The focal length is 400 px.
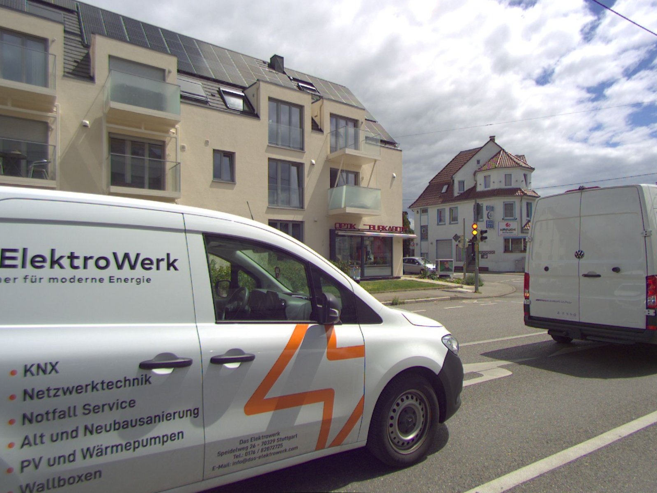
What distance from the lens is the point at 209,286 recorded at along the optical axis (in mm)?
2384

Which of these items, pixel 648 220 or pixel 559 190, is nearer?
pixel 648 220

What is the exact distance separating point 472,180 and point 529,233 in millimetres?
40241

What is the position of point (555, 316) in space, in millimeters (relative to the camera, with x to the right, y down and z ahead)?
(3608, 1064, 6455)

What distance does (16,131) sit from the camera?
1328 cm

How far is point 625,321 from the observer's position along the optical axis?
5640mm

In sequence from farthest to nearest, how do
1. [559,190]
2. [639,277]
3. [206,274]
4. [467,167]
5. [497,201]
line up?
[467,167], [497,201], [559,190], [639,277], [206,274]

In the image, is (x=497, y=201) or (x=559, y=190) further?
(x=497, y=201)

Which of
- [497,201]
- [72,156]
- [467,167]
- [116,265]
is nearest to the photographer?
[116,265]

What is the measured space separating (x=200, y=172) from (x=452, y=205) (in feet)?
113

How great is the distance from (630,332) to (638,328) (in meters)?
0.12

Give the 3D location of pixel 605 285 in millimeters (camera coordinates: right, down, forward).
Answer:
(3993, 541, 5875)

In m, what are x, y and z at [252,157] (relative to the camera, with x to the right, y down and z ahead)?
(-3.44, -3.86, 18.32)

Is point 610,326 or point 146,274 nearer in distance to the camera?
point 146,274

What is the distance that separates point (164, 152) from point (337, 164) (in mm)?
8523

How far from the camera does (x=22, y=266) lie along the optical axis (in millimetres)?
1795

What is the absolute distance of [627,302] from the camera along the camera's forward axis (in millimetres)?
5635

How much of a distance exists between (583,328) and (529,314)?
0.88 m

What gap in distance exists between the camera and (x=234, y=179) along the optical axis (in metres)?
17.8

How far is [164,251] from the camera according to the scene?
217 centimetres

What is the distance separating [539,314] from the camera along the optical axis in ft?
21.8

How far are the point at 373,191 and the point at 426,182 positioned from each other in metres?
30.4

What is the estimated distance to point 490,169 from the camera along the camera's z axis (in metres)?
41.9
